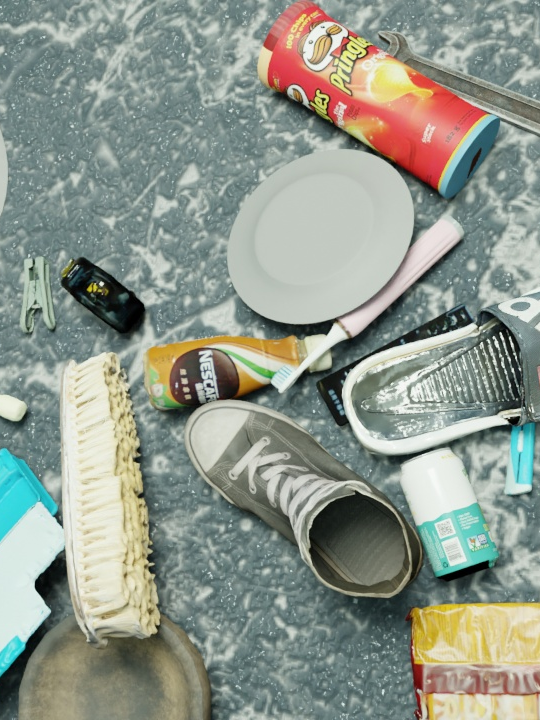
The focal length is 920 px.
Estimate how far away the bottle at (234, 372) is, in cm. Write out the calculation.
Edge pixels: (144, 365), (323, 336)
Real size across the view ≈ 16.4 cm
Size in the image = √((323 - 144)² + (365 - 336)²) = 181 px
Distance from the camera = focal length · real size / size in the image = 920 · 16.4 / 181 = 83.4 cm
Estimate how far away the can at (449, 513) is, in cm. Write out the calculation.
Edge pixels: (423, 453), (471, 573)
Real size across the view ≈ 10.7 cm
Size in the image = √((471 - 423)² + (573 - 453)²) = 129 px
Distance from the camera = focal length · real size / size in the image = 920 · 10.7 / 129 = 76.3 cm
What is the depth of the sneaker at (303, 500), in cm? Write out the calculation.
Edge pixels: (200, 406), (406, 585)
Real size across the view ≈ 22.3 cm
Size in the image = √((406 - 200)² + (585 - 406)²) = 273 px
Distance from the camera = focal length · real size / size in the image = 920 · 22.3 / 273 = 75.2 cm
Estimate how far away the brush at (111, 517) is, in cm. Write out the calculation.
Edge pixels: (85, 360), (119, 637)
Real size across the view ≈ 23.6 cm
Size in the image = √((119 - 85)² + (637 - 360)²) = 279 px
Distance from the camera = focal length · real size / size in the image = 920 · 23.6 / 279 = 77.8 cm
